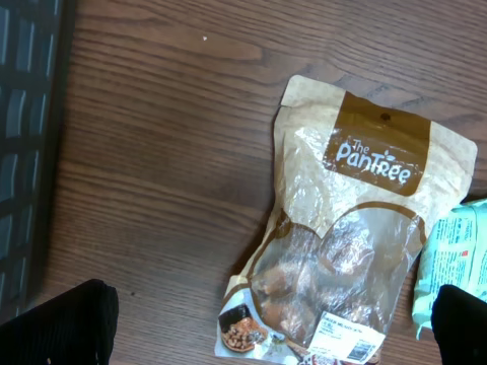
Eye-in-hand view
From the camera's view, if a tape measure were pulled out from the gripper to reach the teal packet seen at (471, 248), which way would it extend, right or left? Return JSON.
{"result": "right"}
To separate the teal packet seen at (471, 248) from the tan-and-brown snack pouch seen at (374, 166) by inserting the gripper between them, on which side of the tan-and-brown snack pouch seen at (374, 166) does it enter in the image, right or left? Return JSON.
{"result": "right"}
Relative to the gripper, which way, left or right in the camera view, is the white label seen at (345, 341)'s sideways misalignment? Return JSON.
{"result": "right"}
